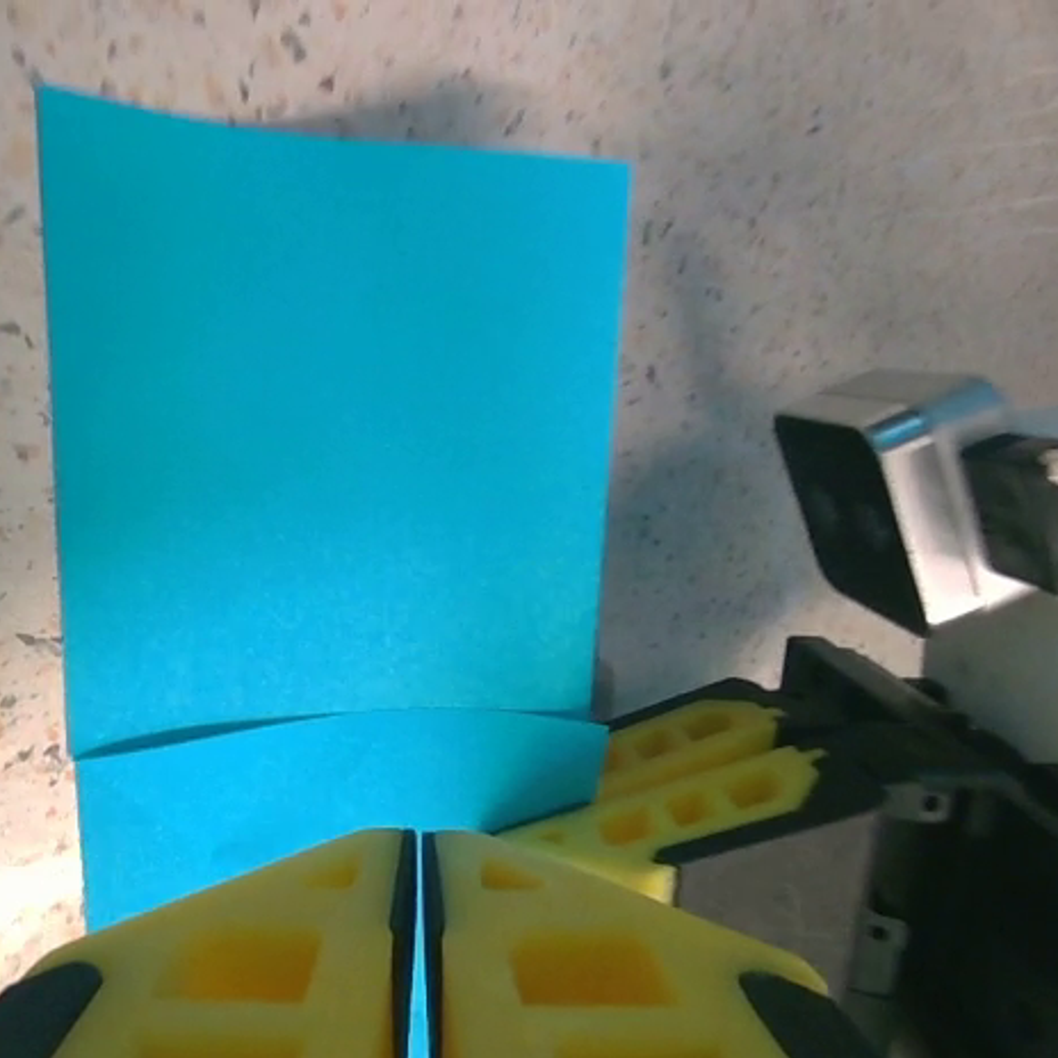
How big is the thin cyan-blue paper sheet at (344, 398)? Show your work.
Actual size ≈ 9.2 cm
Edges: (332, 140), (360, 709)
Size in pixels = √((360 - 332)² + (709 - 140)²) = 570 px
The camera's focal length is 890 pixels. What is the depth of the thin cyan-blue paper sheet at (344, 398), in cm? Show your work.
Depth = focal length · actual size / size in pixels = 890 · 9.2 / 570 = 14.4 cm
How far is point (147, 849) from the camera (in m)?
0.139
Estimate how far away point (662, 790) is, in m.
0.166
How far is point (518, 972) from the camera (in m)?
0.065
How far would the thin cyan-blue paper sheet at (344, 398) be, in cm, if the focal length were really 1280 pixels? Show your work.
Depth = focal length · actual size / size in pixels = 1280 · 9.2 / 570 = 20.7 cm
